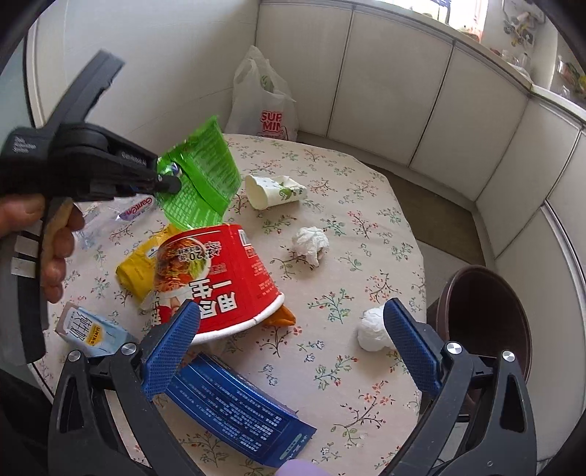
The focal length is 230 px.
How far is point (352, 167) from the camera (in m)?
0.48
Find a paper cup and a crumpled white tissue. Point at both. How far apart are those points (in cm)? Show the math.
Paper cup: at (275, 190), depth ≈ 32.7 cm
Crumpled white tissue: at (372, 329), depth ≈ 21.8 cm
Offset in the image plane ≈ 20.1 cm
Depth offset = 32.7 - 21.8 = 10.9 cm
Total distance = sqrt(offset in the image plane^2 + depth offset^2) = sqrt(20.1^2 + 10.9^2) = 22.9 cm
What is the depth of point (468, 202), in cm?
87.4
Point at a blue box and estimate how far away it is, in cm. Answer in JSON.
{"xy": [234, 406], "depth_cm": 14.4}
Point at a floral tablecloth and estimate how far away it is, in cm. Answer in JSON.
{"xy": [329, 227], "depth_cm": 34.1}
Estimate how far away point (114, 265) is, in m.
0.25
